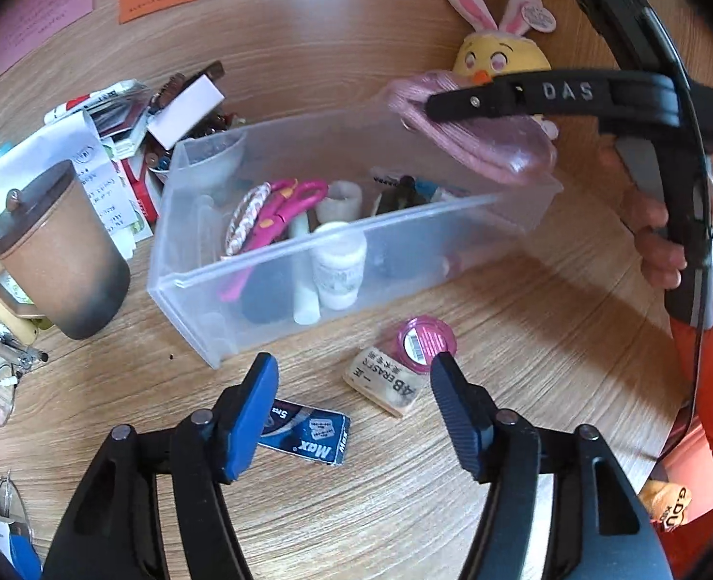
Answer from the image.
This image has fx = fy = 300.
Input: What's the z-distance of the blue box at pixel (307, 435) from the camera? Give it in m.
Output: It's about 0.134 metres away.
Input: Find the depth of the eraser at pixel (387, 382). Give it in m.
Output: Roughly 0.150 metres from the viewpoint.
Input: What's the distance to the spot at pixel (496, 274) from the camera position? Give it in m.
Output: It's 0.212 metres away.
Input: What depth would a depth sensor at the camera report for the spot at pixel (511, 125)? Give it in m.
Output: Maybe 0.134 metres.
